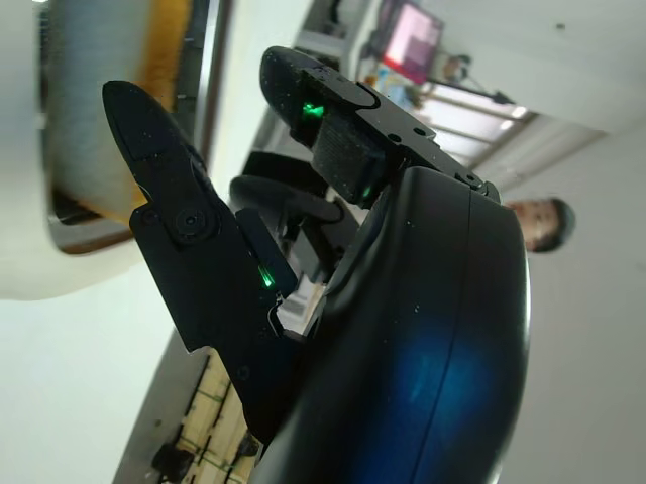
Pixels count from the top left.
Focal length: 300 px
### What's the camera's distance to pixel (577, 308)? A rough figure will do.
2.1 meters, roughly.

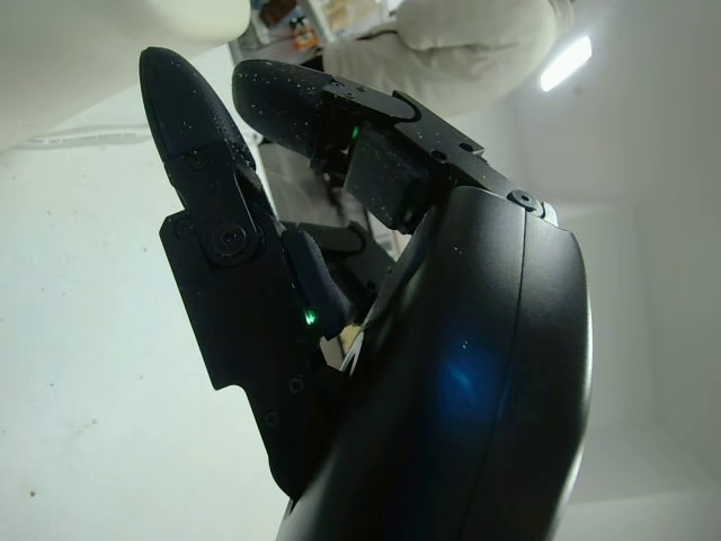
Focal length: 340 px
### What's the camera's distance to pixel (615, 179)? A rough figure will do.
2.2 meters, roughly.

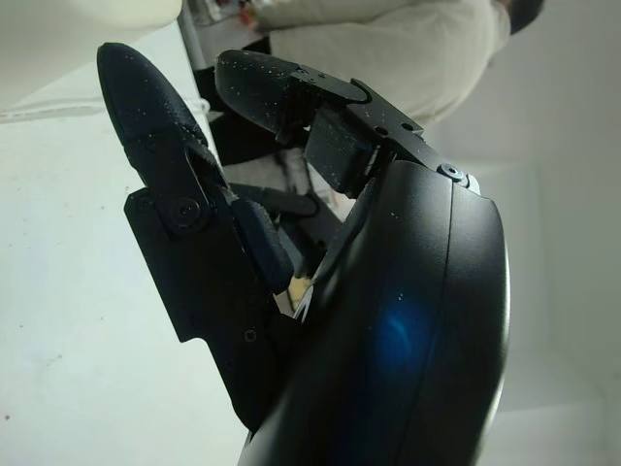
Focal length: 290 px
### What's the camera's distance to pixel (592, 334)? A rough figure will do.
2.2 meters, roughly.

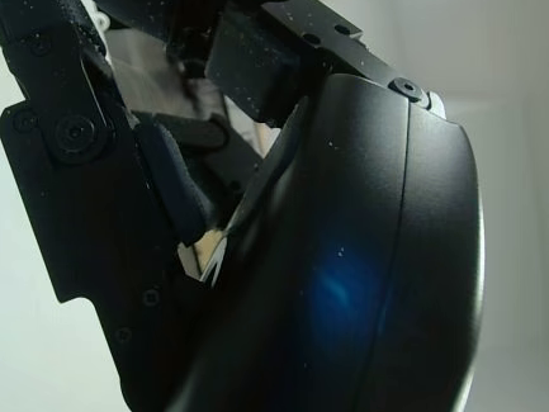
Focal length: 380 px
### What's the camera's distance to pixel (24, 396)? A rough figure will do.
0.3 meters, roughly.

